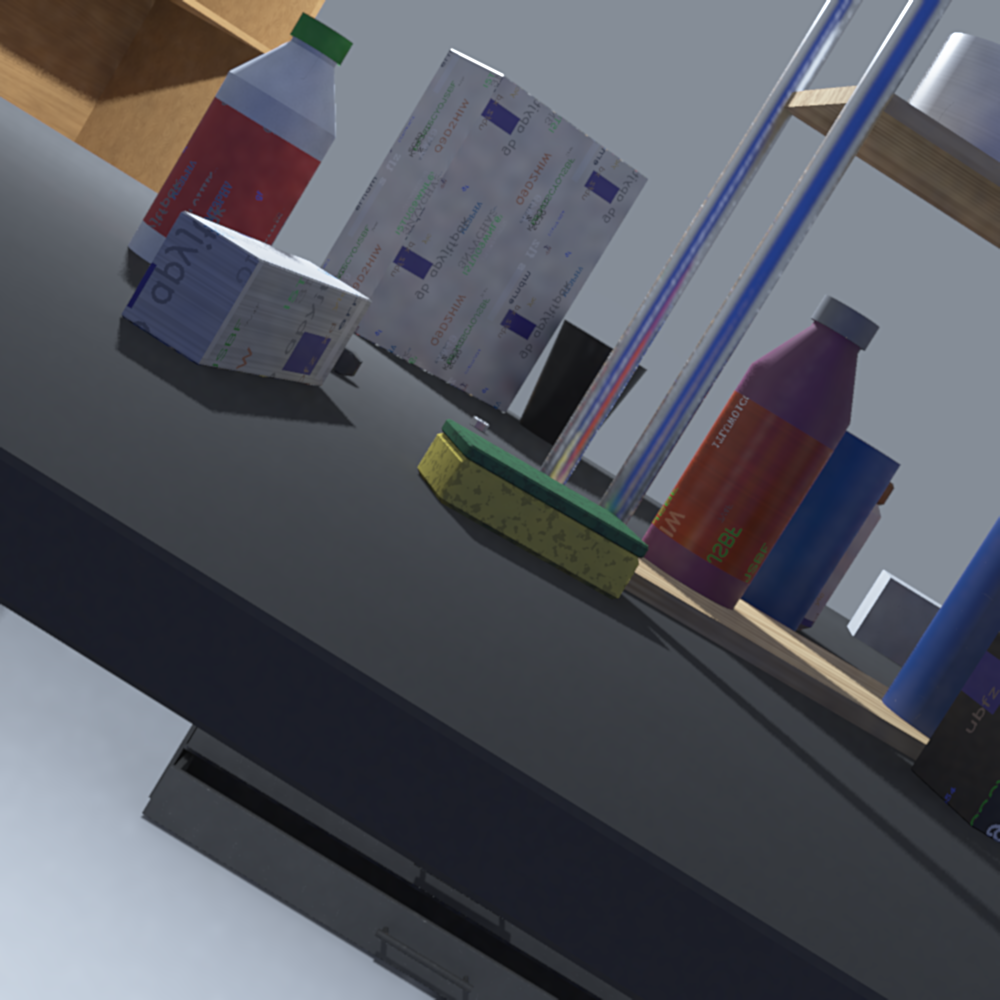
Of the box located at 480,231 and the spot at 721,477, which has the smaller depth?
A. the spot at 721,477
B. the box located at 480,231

A.

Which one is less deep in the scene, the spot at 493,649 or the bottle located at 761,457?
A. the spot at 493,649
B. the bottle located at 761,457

A.

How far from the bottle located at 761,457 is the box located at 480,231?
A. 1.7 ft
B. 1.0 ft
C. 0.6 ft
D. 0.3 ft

A.

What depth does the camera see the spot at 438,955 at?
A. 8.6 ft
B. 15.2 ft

A.

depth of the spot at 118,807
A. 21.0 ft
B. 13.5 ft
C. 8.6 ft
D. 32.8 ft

C.

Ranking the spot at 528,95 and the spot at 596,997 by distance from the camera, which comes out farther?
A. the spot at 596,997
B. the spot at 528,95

A.

